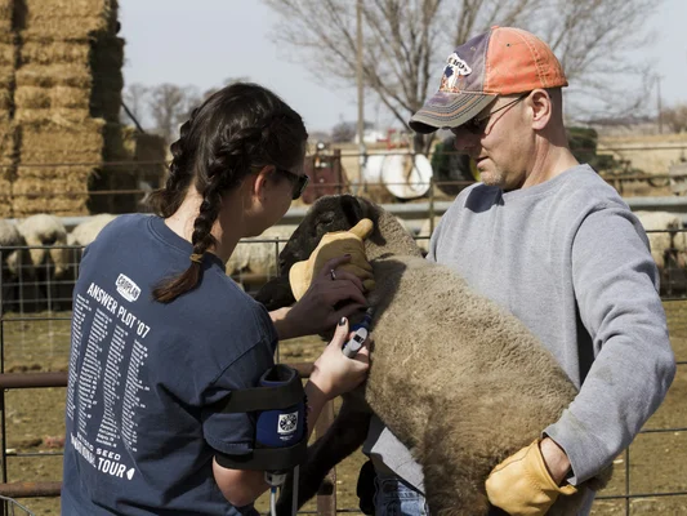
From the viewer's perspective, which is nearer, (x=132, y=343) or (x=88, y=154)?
(x=132, y=343)

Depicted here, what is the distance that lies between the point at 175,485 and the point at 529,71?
136cm

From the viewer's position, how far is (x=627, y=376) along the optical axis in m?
2.13

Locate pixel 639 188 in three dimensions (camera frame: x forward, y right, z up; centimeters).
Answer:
(2113, 641, 149)

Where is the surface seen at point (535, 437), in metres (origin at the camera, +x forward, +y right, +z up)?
(2.42, 0.47, -0.44)

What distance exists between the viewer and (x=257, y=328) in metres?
2.02

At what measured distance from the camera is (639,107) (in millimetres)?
23786

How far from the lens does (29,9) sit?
1565 cm

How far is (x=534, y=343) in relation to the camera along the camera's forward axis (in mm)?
2548

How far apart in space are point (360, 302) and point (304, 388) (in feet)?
1.70

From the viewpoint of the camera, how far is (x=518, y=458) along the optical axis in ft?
7.37

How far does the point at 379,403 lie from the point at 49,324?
9196 mm

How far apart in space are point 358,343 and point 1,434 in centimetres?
230

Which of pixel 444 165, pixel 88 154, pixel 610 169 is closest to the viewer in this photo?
pixel 88 154

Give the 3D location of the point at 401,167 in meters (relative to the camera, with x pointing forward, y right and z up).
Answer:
(19.17, 1.14, 1.78)

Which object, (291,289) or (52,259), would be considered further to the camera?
(52,259)

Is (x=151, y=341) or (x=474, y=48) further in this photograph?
(x=474, y=48)

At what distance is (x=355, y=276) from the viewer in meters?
2.88

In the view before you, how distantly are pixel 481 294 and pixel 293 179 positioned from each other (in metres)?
0.78

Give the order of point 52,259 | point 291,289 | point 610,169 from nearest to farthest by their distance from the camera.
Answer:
point 291,289, point 52,259, point 610,169

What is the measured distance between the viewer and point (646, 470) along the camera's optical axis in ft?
20.7

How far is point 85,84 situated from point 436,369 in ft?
46.1

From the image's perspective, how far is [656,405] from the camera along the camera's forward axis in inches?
86.8
